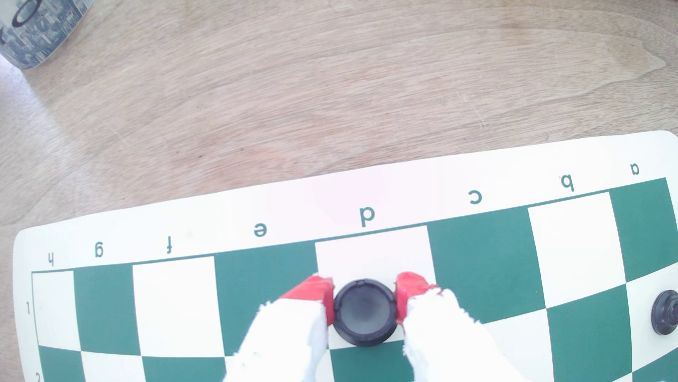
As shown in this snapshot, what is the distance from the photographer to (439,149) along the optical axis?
153mm

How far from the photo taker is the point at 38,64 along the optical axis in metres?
0.190

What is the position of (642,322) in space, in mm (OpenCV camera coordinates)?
(112, 48, 127)

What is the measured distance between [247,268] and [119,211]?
64 mm

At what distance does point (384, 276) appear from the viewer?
0.464 feet

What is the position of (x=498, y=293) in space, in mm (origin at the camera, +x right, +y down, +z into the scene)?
(48, 32, 136)

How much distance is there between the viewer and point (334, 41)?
17.1 cm

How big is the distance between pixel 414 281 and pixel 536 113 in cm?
8.5

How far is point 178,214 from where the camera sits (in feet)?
0.504

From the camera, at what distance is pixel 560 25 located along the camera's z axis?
167 mm

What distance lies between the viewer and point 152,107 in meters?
0.170

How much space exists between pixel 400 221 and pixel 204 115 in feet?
0.293

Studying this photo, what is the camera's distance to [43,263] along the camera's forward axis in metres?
0.153

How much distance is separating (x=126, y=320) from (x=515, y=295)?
14.5cm

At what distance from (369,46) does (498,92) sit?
0.055 m

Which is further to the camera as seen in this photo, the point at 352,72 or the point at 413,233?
the point at 352,72

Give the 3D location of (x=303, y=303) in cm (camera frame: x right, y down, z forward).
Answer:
(-1.3, 2.6, 10.8)

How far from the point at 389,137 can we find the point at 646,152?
114 millimetres

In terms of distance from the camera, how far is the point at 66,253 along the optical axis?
0.502 ft
